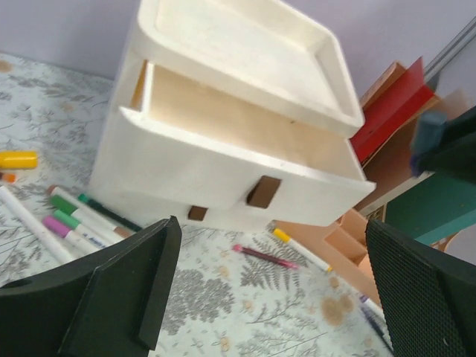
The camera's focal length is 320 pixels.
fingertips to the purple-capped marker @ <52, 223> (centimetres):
33
